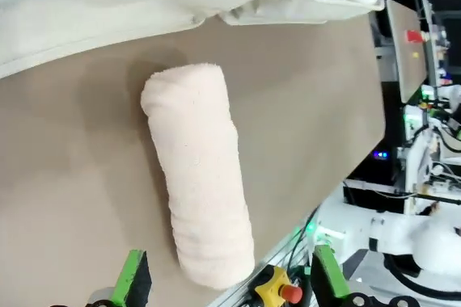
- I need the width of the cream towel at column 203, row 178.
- For the cream towel at column 203, row 178, the width is 6.6 cm.
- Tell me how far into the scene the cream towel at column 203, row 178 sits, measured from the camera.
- The cream towel at column 203, row 178 appears at a camera distance of 24.0 cm.
